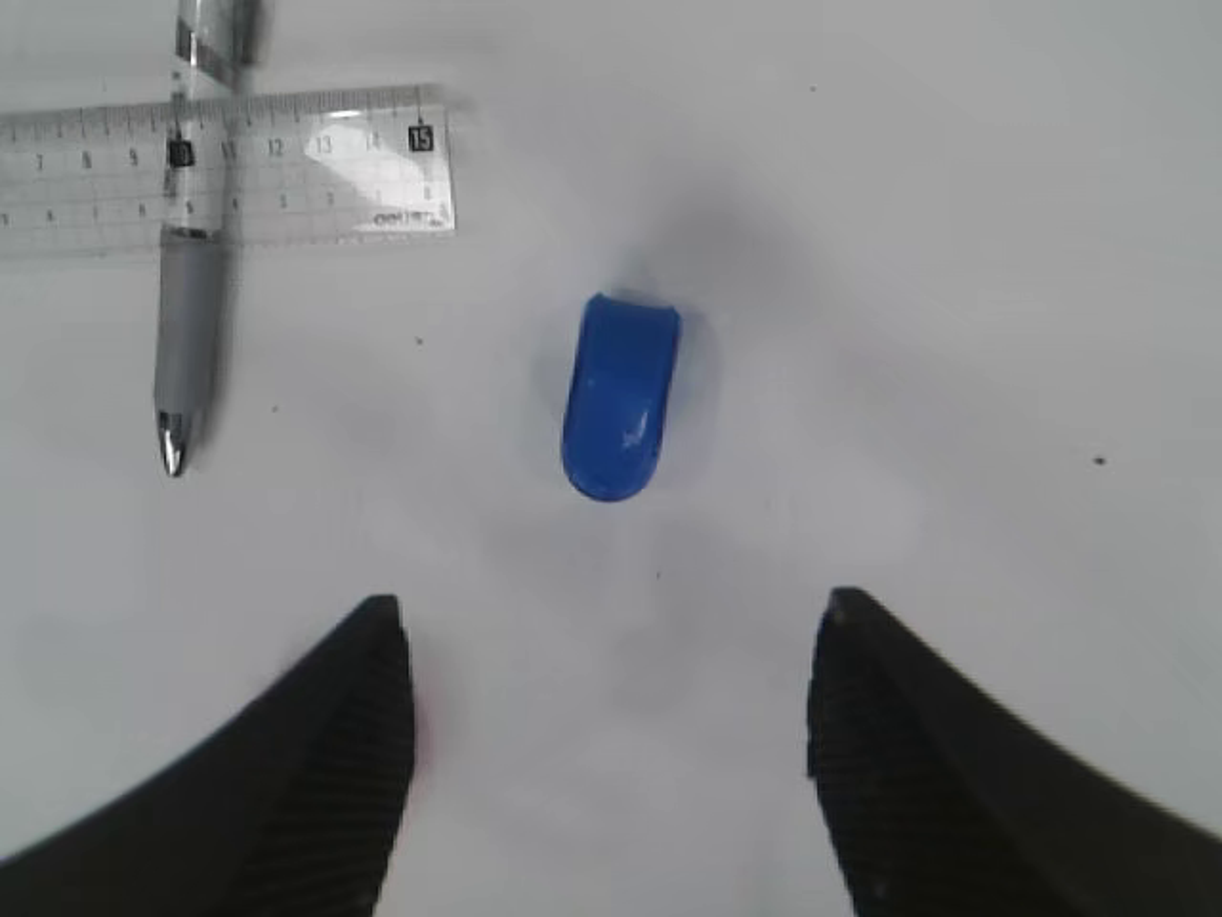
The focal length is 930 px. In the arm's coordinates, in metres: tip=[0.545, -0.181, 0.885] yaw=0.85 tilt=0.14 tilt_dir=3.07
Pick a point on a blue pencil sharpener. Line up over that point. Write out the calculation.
Blue pencil sharpener: pixel (621, 400)
Where the gripper would land: (626, 461)
Error right in the image ≈ -0.001 m
Error up in the image ≈ 0.012 m
Image right, in the arm's axes = (cos(yaw), sin(yaw)) = (cos(0.85), sin(0.85)) = (0.660, 0.751)
Image up, in the arm's axes = (-sin(yaw), cos(yaw)) = (-0.751, 0.660)
Move = error right * image right + error up * image up = -0.001 * (0.660, 0.751) + 0.012 * (-0.751, 0.660) = (-0.010, 0.007) m
New position = tip + move = (0.545, -0.181) + (-0.010, 0.007) = (0.535, -0.174) m
Distance to move = sqrt((-0.010)^2 + 0.007^2) = 0.012 m
Lined up to begin with (within 0.02 m)? 0.012 < 0.02, so yes
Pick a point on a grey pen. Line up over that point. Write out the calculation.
Grey pen: pixel (193, 287)
Where the gripper would land: (626, 461)
Error right in the image ≈ -0.094 m
Error up in the image ≈ 0.027 m
Image right, in the arm's axes = (cos(yaw), sin(yaw)) = (cos(0.85), sin(0.85)) = (0.660, 0.751)
Image up, in the arm's axes = (-sin(yaw), cos(yaw)) = (-0.751, 0.660)
Move = error right * image right + error up * image up = -0.094 * (0.660, 0.751) + 0.027 * (-0.751, 0.660) = (-0.082, -0.053) m
New position = tip + move = (0.545, -0.181) + (-0.082, -0.053) = (0.463, -0.234) m
Distance to move = sqrt((-0.082)^2 + (-0.053)^2) = 0.098 m
Lined up to begin with (within 0.02 m)? 0.098 >= 0.02, so no
